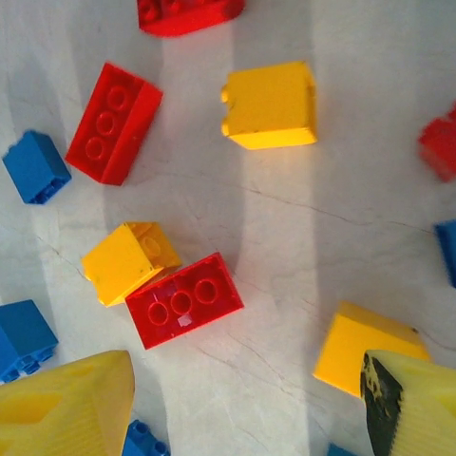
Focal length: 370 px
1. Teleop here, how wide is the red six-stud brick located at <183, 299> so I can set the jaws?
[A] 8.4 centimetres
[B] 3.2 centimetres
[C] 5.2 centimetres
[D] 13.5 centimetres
[B] 3.2 centimetres
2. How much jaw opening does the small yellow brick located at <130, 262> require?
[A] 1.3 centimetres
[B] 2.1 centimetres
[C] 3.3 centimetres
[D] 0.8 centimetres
[C] 3.3 centimetres
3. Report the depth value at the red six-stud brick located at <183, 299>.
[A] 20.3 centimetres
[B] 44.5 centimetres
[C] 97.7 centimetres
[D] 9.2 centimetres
[A] 20.3 centimetres
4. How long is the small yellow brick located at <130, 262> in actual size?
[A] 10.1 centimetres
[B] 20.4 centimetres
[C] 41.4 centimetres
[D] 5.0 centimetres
[D] 5.0 centimetres
